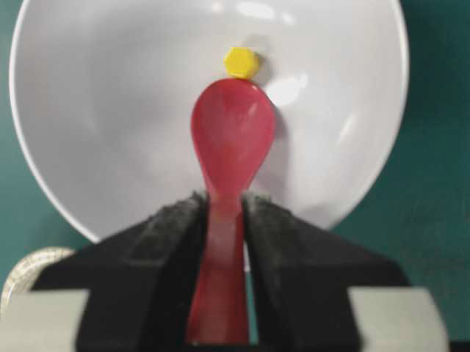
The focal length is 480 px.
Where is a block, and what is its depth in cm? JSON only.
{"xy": [241, 63], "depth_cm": 22.6}
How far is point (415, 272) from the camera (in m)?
0.242
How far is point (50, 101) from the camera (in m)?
0.203
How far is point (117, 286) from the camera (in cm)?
8.2
